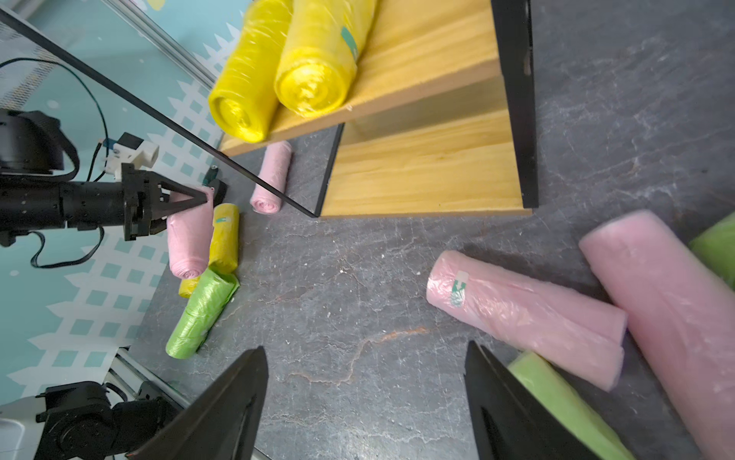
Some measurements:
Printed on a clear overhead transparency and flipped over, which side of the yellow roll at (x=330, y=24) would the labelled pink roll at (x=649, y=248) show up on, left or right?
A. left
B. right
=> A
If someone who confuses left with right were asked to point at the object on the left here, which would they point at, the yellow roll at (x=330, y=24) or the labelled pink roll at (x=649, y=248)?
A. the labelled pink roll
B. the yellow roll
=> A
